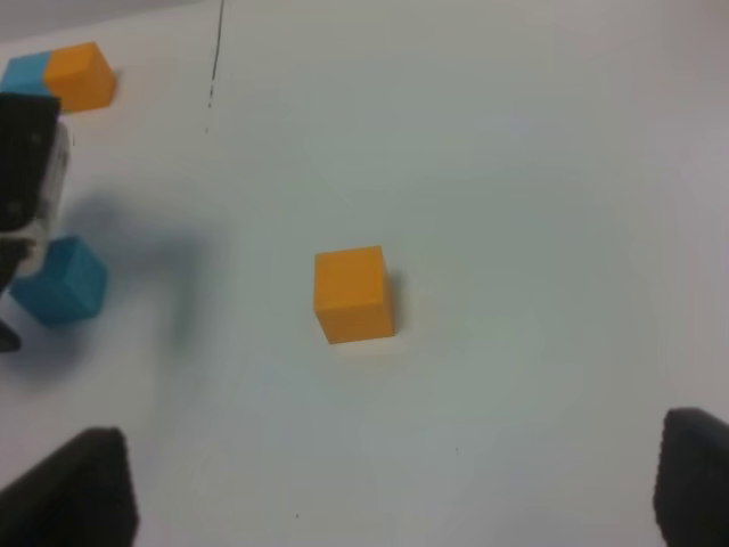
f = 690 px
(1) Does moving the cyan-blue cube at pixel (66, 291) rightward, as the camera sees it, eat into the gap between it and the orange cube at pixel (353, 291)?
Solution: yes
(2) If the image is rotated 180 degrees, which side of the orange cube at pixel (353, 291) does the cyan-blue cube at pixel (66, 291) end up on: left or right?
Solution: right
